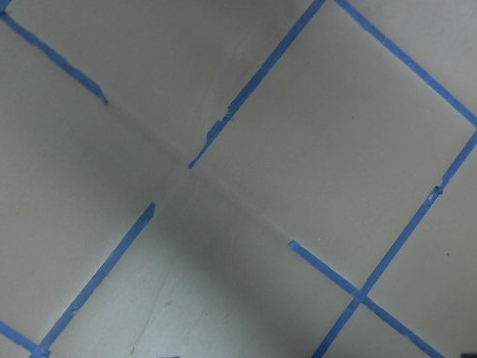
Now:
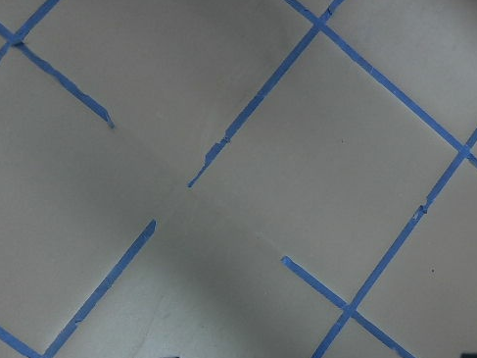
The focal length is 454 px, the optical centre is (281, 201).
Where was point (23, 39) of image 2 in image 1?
[5, 8]
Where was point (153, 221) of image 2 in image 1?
[152, 204]
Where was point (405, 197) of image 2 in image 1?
[418, 177]
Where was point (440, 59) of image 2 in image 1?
[458, 28]
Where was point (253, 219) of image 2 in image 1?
[258, 201]
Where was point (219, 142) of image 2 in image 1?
[221, 120]
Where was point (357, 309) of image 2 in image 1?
[368, 295]
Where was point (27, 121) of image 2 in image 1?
[15, 97]
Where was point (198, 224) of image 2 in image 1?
[200, 206]
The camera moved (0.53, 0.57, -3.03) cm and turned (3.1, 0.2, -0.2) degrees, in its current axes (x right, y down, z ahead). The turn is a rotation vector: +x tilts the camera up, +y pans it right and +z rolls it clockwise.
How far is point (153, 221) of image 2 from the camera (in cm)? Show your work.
Same point in image 1: (152, 204)
Lens distortion: small
Without the rotation = (152, 204) rotated by (-3.1, -0.2, 0.2) degrees = (150, 228)
Shift in y = 228 - 221 = 7 px, too small to triangulate
Estimated depth ≈ 50.0 cm
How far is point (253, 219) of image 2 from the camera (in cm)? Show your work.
Same point in image 1: (258, 201)
Lens distortion: small
Without the rotation = (258, 201) rotated by (-3.1, -0.2, 0.2) degrees = (256, 226)
Shift in y = 226 - 219 = 7 px, too small to triangulate
Estimated depth ≈ 52.0 cm
